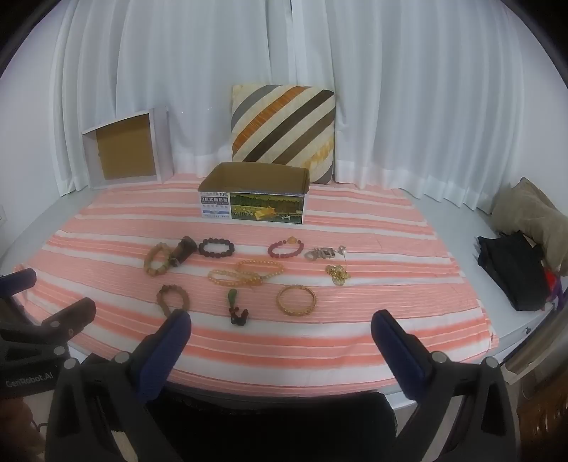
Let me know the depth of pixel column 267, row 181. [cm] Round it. 68
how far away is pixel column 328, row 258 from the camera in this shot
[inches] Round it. 18
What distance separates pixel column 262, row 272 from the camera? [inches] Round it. 16
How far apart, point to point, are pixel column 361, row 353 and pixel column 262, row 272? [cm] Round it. 23
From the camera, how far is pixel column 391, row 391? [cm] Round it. 22
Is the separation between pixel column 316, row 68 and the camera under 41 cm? no
